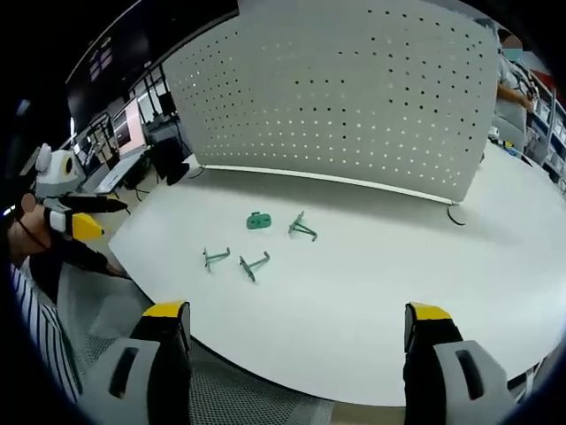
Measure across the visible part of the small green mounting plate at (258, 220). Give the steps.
True size: about 4.4 cm
Edge pixels: (247, 220), (271, 220)
Size in the image = 271 - 247 = 24 px
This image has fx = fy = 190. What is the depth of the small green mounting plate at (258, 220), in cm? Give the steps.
Distance from the camera = focal length * true size / size in the image = 190 * 4.4 / 24 = 34.8 cm
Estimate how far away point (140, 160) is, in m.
0.52
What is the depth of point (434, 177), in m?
0.28
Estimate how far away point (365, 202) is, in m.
0.33
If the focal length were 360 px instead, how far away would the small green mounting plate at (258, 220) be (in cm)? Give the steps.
Distance from the camera = focal length * true size / size in the image = 360 * 4.4 / 24 = 66.0 cm
